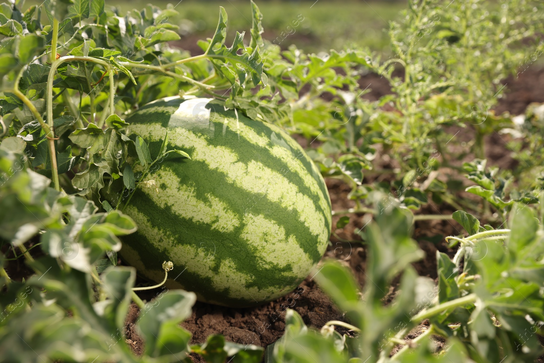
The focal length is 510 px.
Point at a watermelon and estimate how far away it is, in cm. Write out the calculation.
Pixel: (224, 204)
Edge pixels: (141, 108), (295, 286)
Apparent span = √((295 - 141)² + (286 - 108)²) = 235 px
Actual span ≈ 31.5 cm
Depth = focal length × actual span / apparent span = 510 × 31.5 / 235 = 68.4 cm
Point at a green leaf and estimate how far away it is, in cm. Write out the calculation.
Pixel: (166, 324)
Edge pixels: (156, 356), (177, 290)
Apparent span = √((177 - 156)² + (356 - 290)²) = 69 px
Actual span ≈ 5.9 cm
Depth = focal length × actual span / apparent span = 510 × 5.9 / 69 = 43.6 cm
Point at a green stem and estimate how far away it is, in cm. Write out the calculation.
Pixel: (50, 105)
Edge pixels: (55, 187), (80, 57)
Apparent span = √((80 - 55)² + (187 - 57)²) = 132 px
Actual span ≈ 15.3 cm
Depth = focal length × actual span / apparent span = 510 × 15.3 / 132 = 59.1 cm
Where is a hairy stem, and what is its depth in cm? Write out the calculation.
Pixel: (54, 40)
Edge pixels: (51, 63), (56, 18)
Apparent span = √((56 - 51)² + (63 - 18)²) = 45 px
Actual span ≈ 5.3 cm
Depth = focal length × actual span / apparent span = 510 × 5.3 / 45 = 60.1 cm
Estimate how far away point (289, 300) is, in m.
0.799
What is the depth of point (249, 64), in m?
0.685
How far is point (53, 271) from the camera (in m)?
0.455
